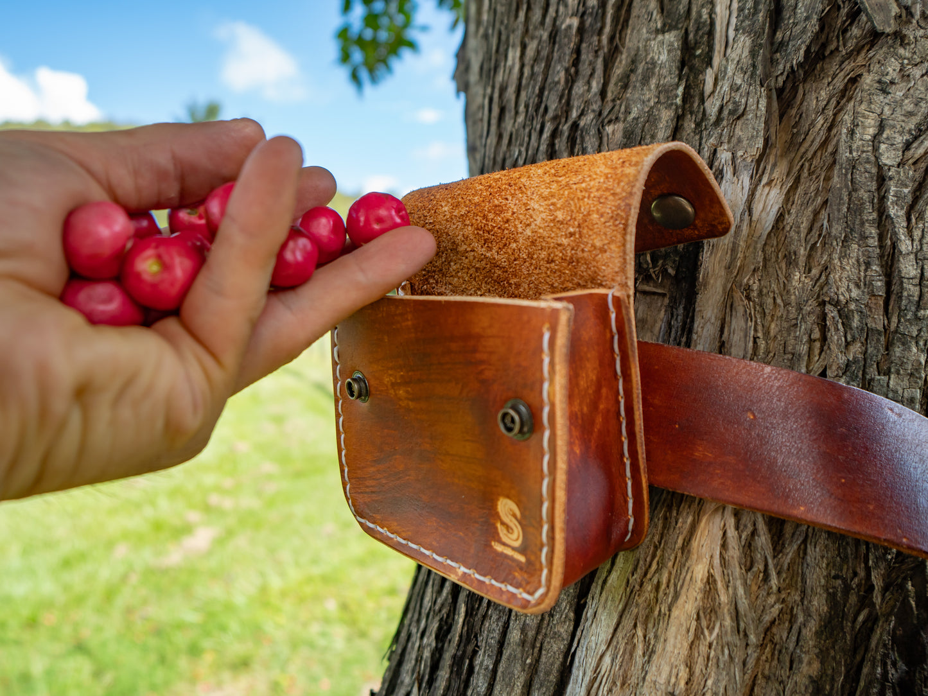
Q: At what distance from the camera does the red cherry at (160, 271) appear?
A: 19.1 centimetres
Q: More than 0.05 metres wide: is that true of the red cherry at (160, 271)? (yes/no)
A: no
